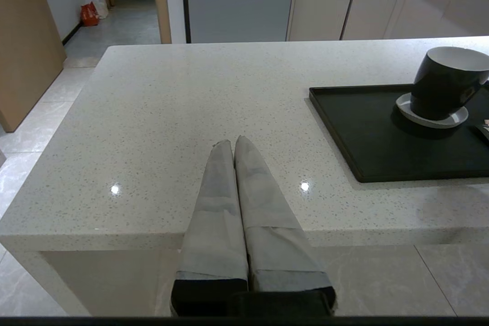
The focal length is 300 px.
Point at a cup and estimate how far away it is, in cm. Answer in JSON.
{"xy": [445, 81], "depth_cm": 45.2}
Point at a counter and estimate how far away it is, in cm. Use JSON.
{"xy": [188, 99], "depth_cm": 57.8}
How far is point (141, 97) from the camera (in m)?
0.583
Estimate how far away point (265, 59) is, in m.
0.711
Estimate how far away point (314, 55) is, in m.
0.717
